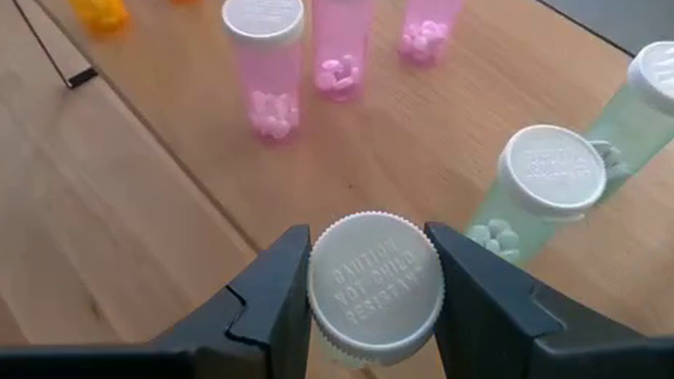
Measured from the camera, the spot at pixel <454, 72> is 22.6 centimetres away.
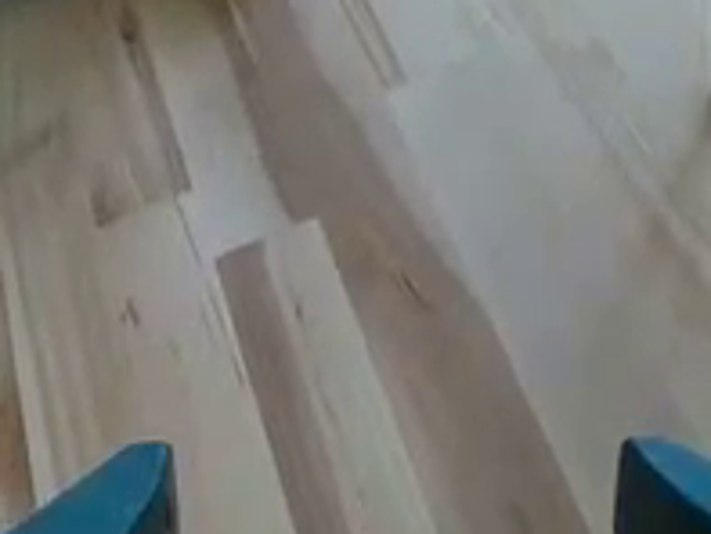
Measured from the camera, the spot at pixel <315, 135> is 48.2 centimetres away.
